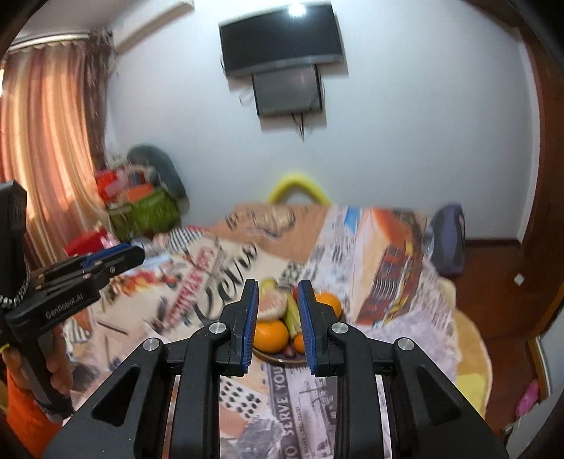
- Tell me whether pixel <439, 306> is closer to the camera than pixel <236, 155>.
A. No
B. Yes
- B. Yes
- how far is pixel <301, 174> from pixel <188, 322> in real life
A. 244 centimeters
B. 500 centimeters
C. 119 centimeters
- C. 119 centimeters
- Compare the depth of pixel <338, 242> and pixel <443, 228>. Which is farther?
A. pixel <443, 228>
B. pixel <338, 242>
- A. pixel <443, 228>
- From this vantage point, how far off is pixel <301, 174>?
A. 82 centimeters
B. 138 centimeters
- B. 138 centimeters
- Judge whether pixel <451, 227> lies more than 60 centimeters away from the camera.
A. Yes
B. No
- A. Yes
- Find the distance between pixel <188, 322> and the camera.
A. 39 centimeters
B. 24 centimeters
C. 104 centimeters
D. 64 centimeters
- A. 39 centimeters
